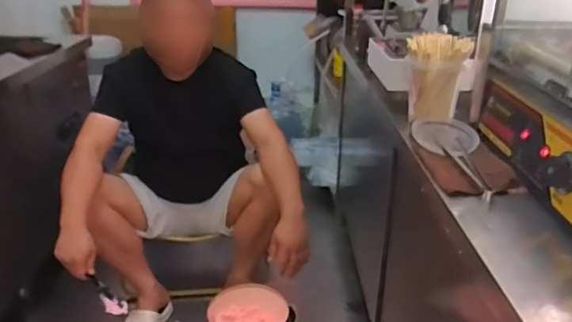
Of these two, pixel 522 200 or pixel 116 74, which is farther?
pixel 116 74

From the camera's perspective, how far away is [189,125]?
5.065 feet

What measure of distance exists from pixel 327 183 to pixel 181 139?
829 millimetres

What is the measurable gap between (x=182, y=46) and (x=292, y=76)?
0.971m

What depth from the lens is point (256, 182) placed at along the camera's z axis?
1.463 metres

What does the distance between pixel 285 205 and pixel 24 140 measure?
79.6cm

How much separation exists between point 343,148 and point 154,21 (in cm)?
91.4

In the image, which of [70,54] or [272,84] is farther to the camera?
[272,84]

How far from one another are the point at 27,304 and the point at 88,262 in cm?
44.7

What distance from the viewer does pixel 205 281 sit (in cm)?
205.6

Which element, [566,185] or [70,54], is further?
[70,54]

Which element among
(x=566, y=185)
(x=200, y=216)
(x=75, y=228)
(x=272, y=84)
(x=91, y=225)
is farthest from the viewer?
(x=272, y=84)

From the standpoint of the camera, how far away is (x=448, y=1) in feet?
3.451

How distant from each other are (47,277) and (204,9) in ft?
3.177

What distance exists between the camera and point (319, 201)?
2396mm

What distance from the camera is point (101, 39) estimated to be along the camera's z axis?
2.203m

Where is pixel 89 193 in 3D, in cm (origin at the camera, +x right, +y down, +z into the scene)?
(-52.6, 8.8, 135.5)

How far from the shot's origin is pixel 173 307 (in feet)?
5.369

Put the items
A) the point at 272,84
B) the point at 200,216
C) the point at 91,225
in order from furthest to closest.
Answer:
the point at 272,84 → the point at 200,216 → the point at 91,225

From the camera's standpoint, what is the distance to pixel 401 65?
3.431ft

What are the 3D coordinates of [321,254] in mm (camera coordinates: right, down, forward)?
(139, 369, 1996)

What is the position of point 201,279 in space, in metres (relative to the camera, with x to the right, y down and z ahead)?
(-0.341, 0.478, 2.048)

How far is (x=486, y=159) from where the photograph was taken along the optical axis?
2.792ft
